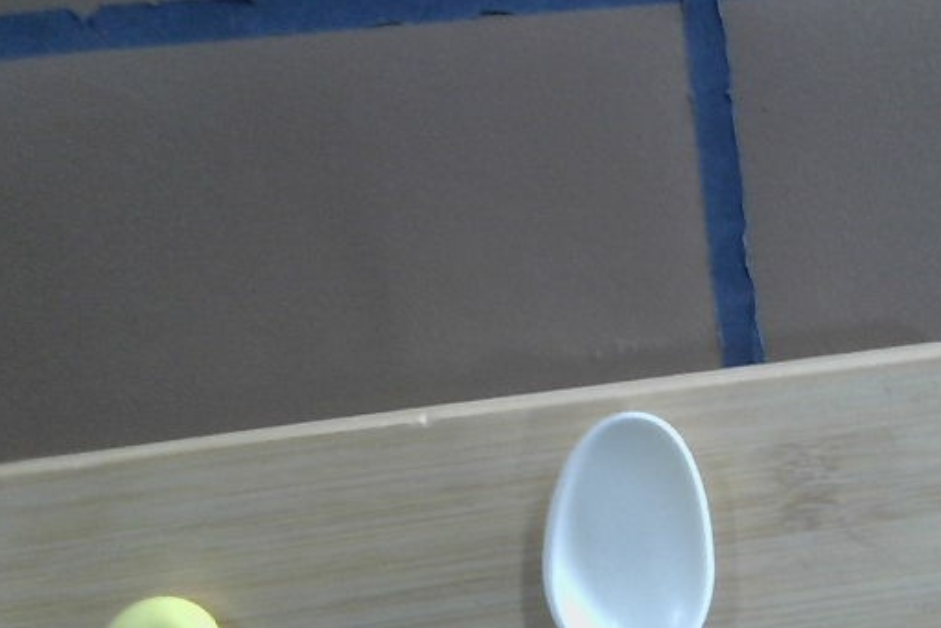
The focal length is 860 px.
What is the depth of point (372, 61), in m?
0.187
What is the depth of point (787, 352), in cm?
19.4
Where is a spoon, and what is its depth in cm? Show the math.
Position in the image: (628, 534)
Edges: (549, 603), (709, 603)
Size in the image = 709 - 549 = 160 px
Actual size ≈ 3.1 cm
Distance from the camera = focal length · actual size / size in the image = 860 · 3.1 / 160 = 16.7 cm
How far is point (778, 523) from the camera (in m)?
0.177
